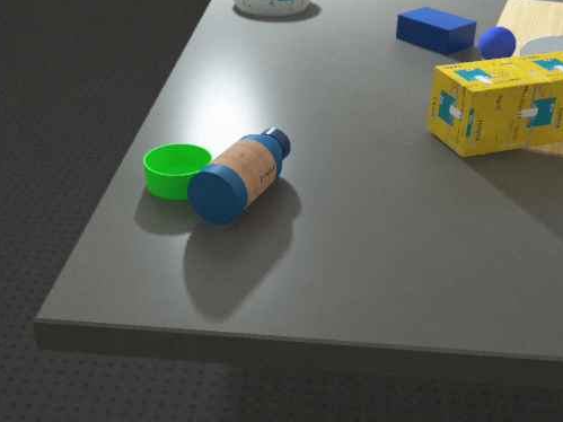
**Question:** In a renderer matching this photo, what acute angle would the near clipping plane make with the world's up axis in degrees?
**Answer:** 32

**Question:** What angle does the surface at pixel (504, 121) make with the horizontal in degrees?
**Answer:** 90

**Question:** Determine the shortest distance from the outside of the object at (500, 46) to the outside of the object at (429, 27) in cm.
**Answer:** 3.3

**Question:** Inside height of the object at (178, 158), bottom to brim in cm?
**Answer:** 2.1

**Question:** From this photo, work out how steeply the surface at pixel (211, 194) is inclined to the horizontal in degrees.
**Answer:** 90

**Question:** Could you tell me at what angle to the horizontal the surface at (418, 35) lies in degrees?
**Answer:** 90

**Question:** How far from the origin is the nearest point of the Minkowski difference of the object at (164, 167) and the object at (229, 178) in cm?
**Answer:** 0.7

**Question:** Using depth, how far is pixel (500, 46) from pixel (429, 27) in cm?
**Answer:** 9.9

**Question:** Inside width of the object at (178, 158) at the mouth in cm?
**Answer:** 5.6

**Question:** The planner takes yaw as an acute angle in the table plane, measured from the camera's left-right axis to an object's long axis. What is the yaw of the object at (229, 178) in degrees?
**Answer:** 63

